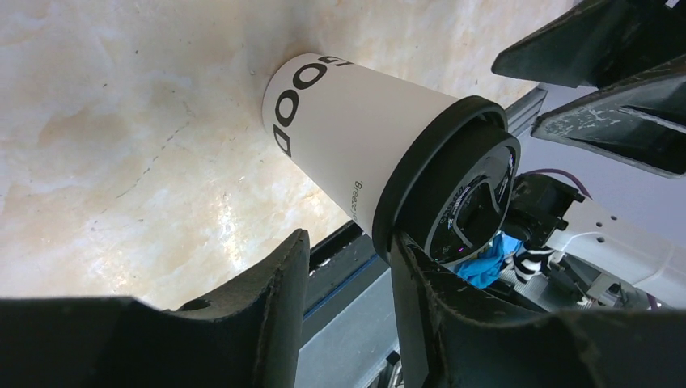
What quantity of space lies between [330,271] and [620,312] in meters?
0.352

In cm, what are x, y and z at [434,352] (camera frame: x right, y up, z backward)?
(1.8, -3.4, -7.4)

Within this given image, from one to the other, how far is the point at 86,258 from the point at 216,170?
0.076m

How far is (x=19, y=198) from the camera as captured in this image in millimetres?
137

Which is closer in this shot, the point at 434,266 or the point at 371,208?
the point at 434,266

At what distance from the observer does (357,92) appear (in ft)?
0.532

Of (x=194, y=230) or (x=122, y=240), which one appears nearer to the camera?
(x=122, y=240)

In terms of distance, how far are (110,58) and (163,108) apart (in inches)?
1.16

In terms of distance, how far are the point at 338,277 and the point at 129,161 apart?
0.274 m

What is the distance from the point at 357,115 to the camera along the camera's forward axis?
6.10 inches

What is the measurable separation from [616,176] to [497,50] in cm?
45.3

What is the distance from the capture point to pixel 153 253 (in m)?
0.197

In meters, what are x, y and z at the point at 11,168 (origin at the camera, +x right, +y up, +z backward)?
(-0.127, 0.010, -0.131)

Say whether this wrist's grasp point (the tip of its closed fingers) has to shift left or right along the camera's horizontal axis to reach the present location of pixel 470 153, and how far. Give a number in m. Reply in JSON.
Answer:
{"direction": "right", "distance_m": 0.047}

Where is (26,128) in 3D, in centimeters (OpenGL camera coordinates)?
(-11.9, 2.4, -12.8)

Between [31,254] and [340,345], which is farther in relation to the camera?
[340,345]

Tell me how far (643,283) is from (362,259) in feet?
1.056

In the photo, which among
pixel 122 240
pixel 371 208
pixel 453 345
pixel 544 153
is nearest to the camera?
pixel 453 345

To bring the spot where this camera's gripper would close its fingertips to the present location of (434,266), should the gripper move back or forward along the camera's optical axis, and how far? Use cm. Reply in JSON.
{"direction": "back", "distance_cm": 4.7}

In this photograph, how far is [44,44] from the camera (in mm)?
120

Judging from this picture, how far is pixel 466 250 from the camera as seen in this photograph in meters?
0.167

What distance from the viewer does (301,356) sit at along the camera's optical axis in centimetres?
42.2

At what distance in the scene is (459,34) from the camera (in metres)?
0.329

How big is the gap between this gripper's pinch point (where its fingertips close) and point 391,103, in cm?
6.2

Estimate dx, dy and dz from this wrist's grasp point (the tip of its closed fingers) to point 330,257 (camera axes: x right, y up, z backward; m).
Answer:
(-0.019, -0.046, -0.212)

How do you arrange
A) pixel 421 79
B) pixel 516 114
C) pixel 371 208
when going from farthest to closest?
1. pixel 516 114
2. pixel 421 79
3. pixel 371 208

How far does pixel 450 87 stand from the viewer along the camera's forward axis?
371 mm
